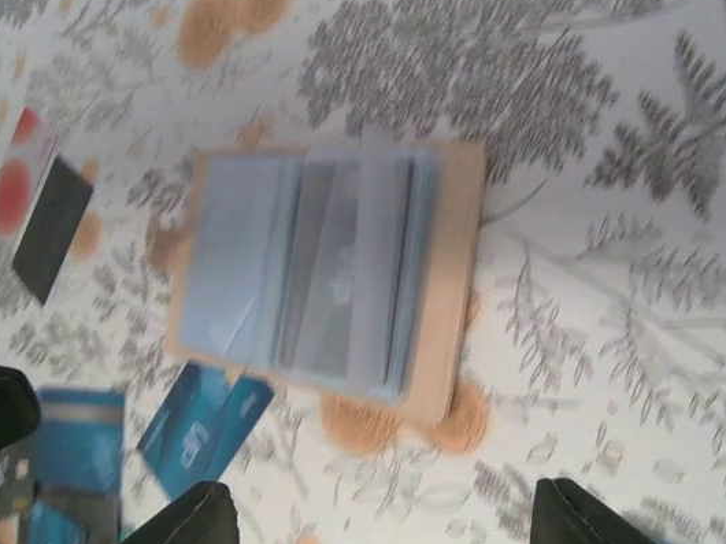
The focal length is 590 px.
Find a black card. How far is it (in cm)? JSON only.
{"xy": [63, 198], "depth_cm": 37.0}
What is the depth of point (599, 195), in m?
0.20
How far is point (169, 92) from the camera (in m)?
0.32
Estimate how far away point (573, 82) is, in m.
0.20
